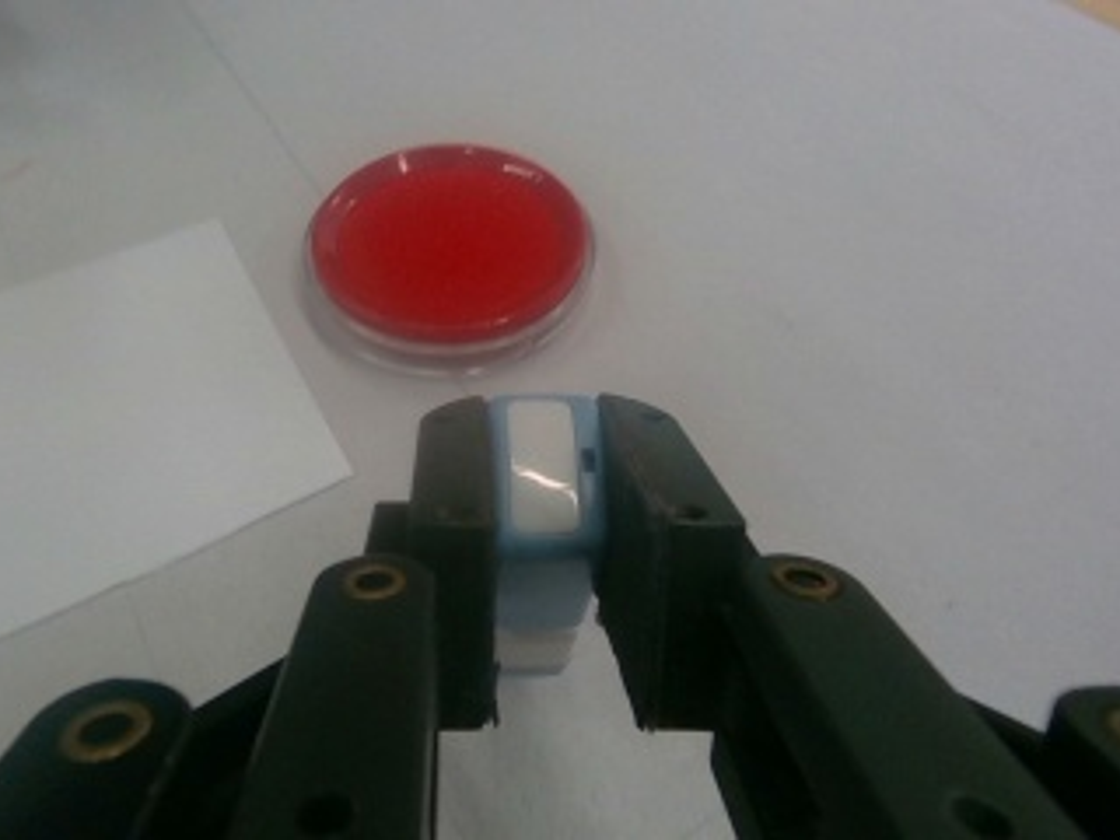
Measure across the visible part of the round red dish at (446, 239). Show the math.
Physical size ≈ 7.5 cm
Edge pixels: (309, 248), (589, 248)
Size in the image = 589 - 309 = 280 px
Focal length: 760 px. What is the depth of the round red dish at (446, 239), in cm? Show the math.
Distance = focal length * physical size / size in the image = 760 * 7.5 / 280 = 20.4 cm
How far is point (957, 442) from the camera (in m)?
0.18
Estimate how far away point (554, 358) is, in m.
0.20
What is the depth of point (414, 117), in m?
0.26
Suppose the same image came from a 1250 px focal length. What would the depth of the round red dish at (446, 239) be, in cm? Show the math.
Distance = focal length * physical size / size in the image = 1250 * 7.5 / 280 = 33.5 cm
